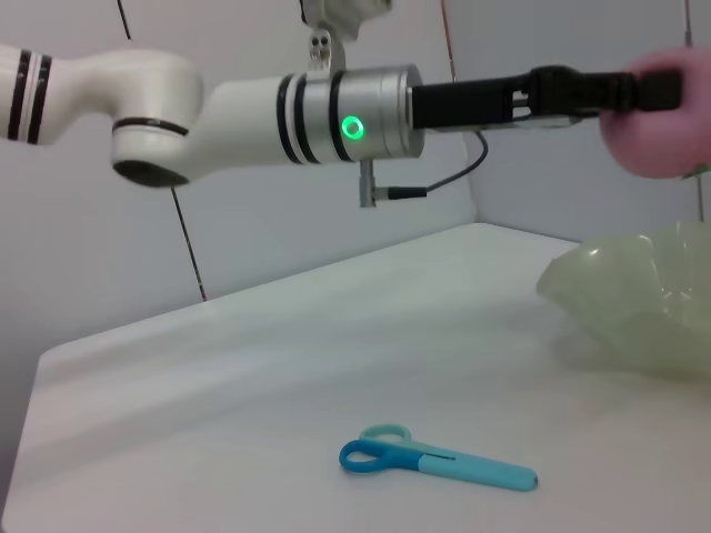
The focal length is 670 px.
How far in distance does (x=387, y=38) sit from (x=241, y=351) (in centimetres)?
46.2

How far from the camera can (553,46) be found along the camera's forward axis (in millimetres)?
712

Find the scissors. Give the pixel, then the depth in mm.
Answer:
(438, 462), 387 mm

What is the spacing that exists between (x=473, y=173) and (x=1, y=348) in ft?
2.097

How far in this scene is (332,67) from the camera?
436 millimetres

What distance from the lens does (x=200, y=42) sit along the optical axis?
0.798 m

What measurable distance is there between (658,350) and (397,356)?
0.211 meters

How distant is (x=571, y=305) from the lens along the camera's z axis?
48.9 cm

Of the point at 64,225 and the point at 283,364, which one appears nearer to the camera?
the point at 283,364

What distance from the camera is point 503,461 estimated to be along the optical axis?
388mm

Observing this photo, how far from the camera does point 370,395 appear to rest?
0.505 metres

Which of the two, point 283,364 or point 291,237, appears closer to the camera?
point 283,364

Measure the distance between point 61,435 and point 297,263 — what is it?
0.410 meters

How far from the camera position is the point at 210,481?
1.421ft

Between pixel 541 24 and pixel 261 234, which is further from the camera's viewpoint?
pixel 261 234

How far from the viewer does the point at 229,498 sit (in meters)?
0.410

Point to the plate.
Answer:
(638,305)

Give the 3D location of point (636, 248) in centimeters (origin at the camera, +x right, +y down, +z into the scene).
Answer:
(22.5, -1.6, 56.0)

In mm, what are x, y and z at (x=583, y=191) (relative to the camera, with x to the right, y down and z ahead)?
(240, -83, 736)
